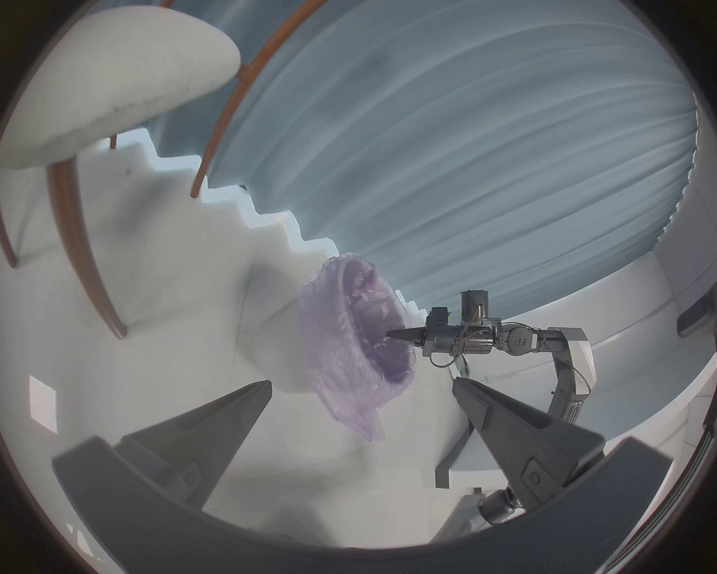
How far into the scene is the surface at 450,214, counting from the camera?
=> The depth at the surface at 450,214 is 64.5 cm.
I'd like to know how much farther the surface at 418,444 is than the surface at 446,340 from where the camera is.
=> The depth gap between the surface at 446,340 and the farther surface at 418,444 is 51.1 cm.
From where this photo was taken, how far away is the surface at 506,383?
=> Seen from the camera, the surface at 506,383 lies at a depth of 151.6 cm.
What distance separates the surface at 496,193 from the camera?
=> By my estimate, the surface at 496,193 is 52.8 cm from the camera.
I want to know how far the surface at 524,212 is from the camera.
=> The image puts the surface at 524,212 at a depth of 57.9 cm.
